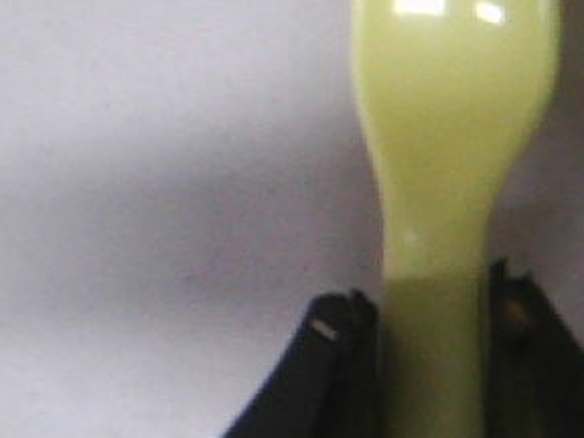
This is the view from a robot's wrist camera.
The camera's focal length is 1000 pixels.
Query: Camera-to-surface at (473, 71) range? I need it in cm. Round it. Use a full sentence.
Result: From the viewpoint of this photo, the surface at (473, 71) is 11 centimeters away.
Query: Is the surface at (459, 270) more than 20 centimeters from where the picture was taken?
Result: No
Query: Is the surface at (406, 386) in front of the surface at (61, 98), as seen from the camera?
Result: Yes
